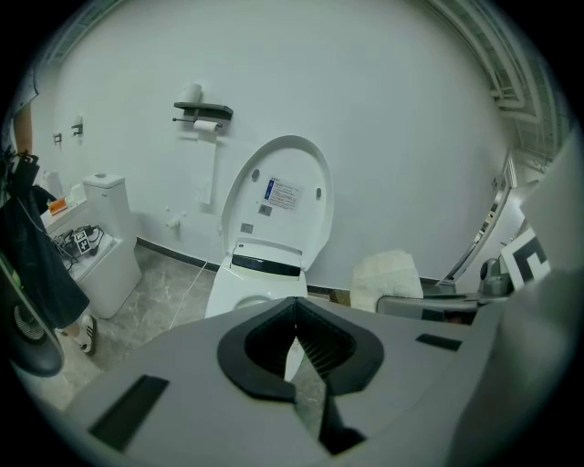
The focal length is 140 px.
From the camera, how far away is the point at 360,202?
74.1 cm

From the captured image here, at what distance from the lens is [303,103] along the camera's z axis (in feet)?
1.619

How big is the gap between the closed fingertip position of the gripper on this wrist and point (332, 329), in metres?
0.050

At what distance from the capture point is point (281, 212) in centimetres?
56.5

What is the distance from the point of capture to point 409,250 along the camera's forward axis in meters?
0.939

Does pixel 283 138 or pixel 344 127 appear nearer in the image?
pixel 283 138

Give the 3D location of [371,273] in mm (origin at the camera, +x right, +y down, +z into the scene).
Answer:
(90, 47, 141)

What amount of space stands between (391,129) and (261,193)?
2.486ft

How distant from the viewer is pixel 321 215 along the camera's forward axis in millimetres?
576

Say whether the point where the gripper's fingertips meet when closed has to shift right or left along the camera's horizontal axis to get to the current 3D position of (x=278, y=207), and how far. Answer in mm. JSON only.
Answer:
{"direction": "left", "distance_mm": 65}

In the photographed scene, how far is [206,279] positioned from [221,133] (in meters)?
0.972

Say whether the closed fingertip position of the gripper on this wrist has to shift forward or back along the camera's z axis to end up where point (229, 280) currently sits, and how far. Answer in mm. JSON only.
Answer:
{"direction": "forward", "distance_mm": 387}

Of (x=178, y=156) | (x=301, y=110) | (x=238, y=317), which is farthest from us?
(x=178, y=156)

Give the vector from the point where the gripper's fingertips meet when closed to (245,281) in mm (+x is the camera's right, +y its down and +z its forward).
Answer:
(-200, 149, 412)

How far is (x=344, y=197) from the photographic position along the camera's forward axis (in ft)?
2.388

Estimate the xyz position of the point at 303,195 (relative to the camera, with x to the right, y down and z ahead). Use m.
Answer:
(0.044, -0.148, 0.554)

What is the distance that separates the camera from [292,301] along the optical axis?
10.1cm

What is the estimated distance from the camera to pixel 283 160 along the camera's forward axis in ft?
1.647

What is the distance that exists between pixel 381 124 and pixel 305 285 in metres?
0.890

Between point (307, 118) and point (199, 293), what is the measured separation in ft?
4.030

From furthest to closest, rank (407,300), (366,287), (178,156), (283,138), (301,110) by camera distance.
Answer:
1. (178,156)
2. (301,110)
3. (283,138)
4. (366,287)
5. (407,300)

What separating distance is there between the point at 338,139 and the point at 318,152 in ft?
0.677

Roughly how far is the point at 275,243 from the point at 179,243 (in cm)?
82.2

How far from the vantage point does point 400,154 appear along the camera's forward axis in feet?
1.953

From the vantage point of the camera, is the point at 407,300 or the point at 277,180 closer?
the point at 407,300

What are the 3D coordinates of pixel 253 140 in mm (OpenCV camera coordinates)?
(-188, -439, 573)

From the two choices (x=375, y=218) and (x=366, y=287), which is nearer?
(x=366, y=287)
